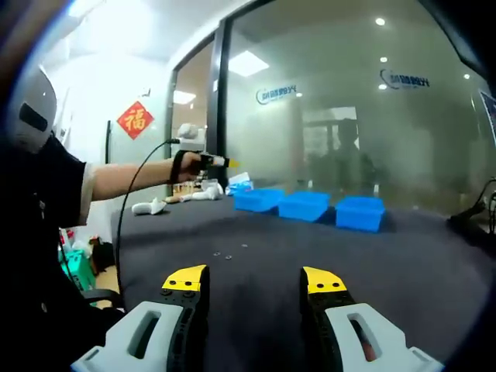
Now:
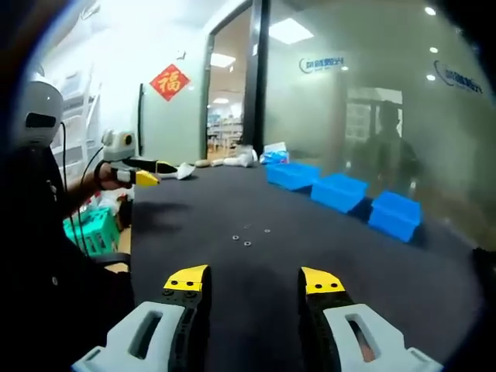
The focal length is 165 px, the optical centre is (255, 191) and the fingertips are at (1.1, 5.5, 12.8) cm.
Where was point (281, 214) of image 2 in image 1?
[254, 231]
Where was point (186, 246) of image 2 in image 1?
[170, 269]
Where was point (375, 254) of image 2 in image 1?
[348, 246]
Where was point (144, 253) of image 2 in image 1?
[133, 278]
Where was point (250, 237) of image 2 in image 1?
[230, 252]
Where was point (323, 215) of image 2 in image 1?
[293, 227]
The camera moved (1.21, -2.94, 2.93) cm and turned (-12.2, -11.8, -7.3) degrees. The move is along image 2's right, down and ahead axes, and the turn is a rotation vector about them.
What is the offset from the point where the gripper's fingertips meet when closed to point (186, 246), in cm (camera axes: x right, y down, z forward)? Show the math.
Match in image 1: (170, 269)
Lens distortion: too large to triangulate
Estimated depth ≈ 22.3 cm
Right of the camera ≈ -10.5 cm
Down from the camera ≈ 8.3 cm
From the fingertips = (right, down, depth) − fingertips = (-10.5, 8.3, 22.3) − (1.1, 5.5, 12.8) = (-11.6, 2.8, 9.5) cm
Between the fingers? no
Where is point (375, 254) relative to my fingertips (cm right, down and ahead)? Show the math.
Match in image 1: (348, 246)
Lens distortion: too large to triangulate
Estimated depth ≈ 20.3 cm
Right of the camera ≈ 19.8 cm
Down from the camera ≈ 10.5 cm
From the fingertips = (right, down, depth) − fingertips = (19.8, 10.5, 20.3) − (1.1, 5.5, 12.8) = (18.7, 5.0, 7.5) cm
Between the fingers? no
